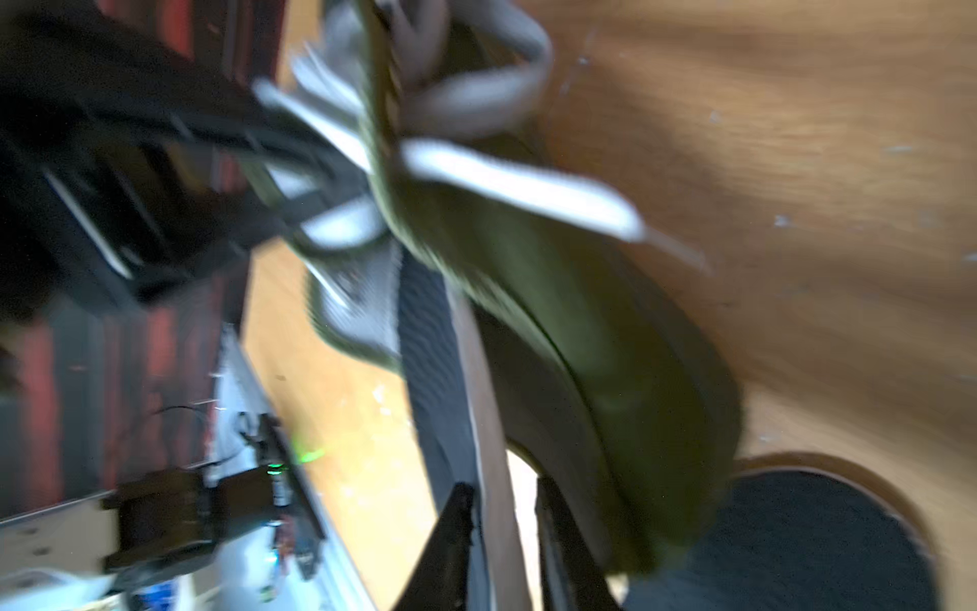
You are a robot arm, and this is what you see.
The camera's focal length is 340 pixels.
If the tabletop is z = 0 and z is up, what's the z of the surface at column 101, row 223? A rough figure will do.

16 centimetres.

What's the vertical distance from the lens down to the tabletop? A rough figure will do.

16 centimetres.

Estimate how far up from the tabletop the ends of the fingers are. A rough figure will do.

9 centimetres.

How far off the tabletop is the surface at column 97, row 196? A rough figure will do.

16 centimetres.

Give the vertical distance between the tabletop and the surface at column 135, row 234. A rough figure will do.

15 centimetres.

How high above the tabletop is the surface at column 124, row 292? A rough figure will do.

15 centimetres.

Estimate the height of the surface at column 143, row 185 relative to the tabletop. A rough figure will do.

15 centimetres.

